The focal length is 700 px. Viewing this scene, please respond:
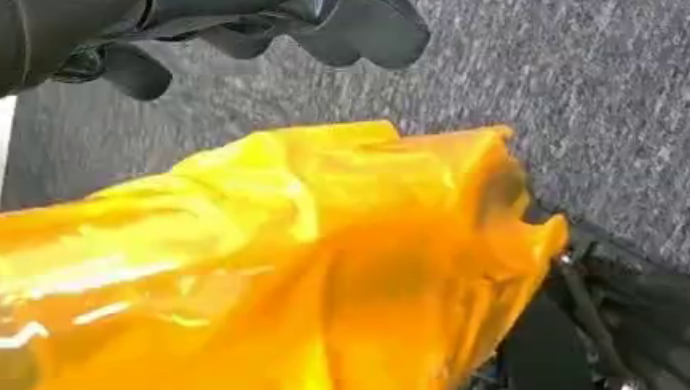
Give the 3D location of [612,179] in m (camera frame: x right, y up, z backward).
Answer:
(0.180, 0.009, -0.510)

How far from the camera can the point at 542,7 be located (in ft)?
1.733

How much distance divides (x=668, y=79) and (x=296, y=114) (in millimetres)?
307

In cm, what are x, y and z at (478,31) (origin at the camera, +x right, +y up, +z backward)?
(9.8, 12.4, -55.6)

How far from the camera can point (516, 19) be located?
540 mm

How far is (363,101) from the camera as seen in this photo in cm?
62.0

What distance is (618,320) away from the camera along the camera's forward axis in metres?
0.489

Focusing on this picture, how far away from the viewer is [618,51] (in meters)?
0.501

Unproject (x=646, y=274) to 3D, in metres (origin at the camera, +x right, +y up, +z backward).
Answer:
(0.192, -0.052, -0.483)

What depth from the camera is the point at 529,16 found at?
0.533m

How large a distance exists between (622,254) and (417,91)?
0.658 ft

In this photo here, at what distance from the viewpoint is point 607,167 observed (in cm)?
51.1

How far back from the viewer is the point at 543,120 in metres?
0.533

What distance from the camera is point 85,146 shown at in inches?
33.95

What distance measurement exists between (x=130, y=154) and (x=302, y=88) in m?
0.271
